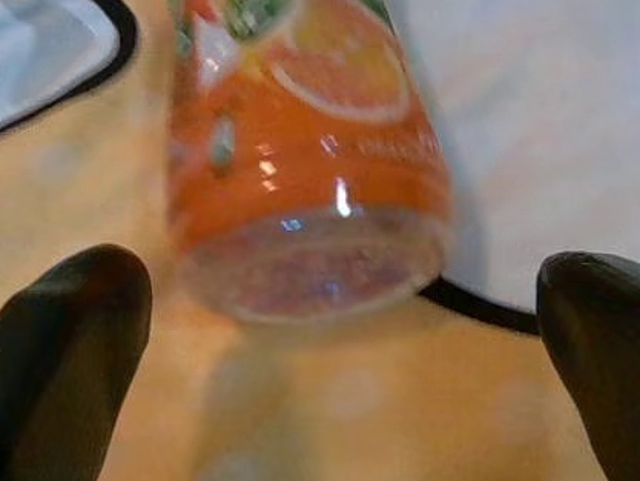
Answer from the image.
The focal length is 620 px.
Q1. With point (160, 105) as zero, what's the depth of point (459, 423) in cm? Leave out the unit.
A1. -3.8

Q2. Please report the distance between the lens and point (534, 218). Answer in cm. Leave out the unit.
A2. 14.1

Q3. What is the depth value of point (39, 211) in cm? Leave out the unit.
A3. 15.1

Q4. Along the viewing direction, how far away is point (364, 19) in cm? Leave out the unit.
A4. 13.1

